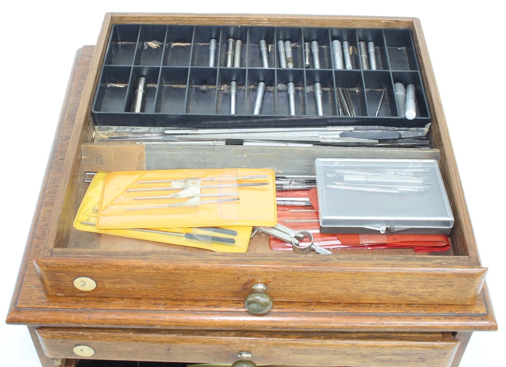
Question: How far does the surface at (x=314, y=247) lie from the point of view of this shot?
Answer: roughly 62.8 centimetres

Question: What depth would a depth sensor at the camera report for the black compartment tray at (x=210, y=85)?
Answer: roughly 74.0 centimetres

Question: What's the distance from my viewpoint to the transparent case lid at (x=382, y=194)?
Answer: roughly 65.3 centimetres

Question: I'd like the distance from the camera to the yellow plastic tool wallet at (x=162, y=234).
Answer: roughly 63.7 centimetres

